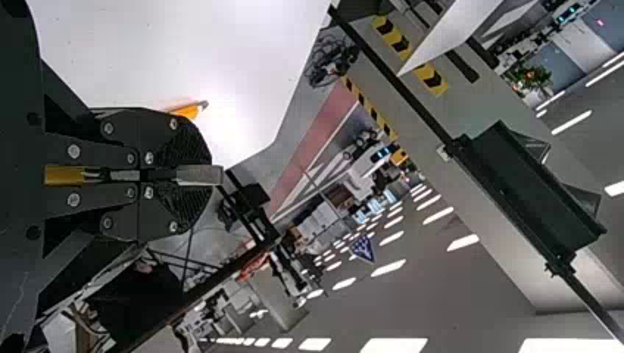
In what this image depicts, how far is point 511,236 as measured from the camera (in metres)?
2.504

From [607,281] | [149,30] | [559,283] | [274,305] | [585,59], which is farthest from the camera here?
[585,59]

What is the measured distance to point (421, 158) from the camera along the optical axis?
9.132 ft

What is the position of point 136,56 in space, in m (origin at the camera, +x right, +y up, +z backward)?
(-0.222, 0.150, -0.400)

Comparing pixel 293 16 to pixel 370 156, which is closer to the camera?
pixel 293 16

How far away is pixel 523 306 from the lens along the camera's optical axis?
288.0cm

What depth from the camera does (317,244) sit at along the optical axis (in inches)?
359.89

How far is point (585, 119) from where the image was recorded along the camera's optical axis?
664.4 cm

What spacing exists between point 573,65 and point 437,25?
13534 mm

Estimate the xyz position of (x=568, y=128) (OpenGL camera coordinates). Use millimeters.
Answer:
(5535, 1002, -6819)

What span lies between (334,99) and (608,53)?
11.924 m

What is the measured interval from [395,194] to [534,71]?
564.0 cm

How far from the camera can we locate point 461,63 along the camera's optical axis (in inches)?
86.80

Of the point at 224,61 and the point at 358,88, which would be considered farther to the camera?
the point at 358,88

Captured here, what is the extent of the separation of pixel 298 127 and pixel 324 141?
1.540m

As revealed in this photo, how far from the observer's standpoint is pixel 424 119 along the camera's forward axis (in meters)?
1.724

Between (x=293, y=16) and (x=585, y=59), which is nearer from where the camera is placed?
(x=293, y=16)

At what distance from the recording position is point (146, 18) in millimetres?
364

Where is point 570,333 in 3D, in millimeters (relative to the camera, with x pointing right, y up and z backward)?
(1874, -1151, -2299)

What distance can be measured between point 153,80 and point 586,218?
188.5 cm

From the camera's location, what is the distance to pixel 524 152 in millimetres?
1568

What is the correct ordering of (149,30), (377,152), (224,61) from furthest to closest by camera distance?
(377,152), (224,61), (149,30)

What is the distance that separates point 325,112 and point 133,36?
12.693 ft
